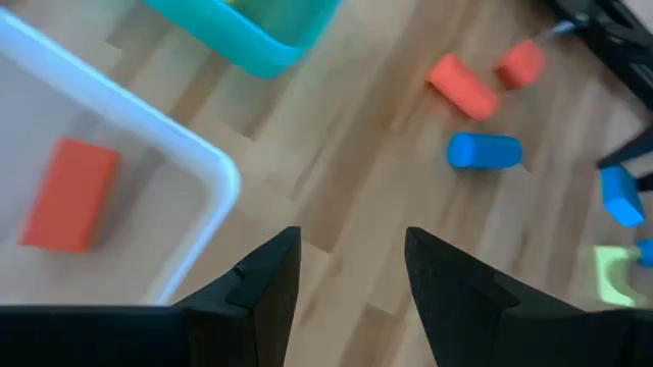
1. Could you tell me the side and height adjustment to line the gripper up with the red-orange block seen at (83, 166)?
Jog 0.15 meters left and 0.00 meters up.
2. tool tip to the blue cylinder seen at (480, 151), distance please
Something like 0.22 meters.
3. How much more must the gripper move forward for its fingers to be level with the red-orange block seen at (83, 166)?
About 0.08 meters along the axis.
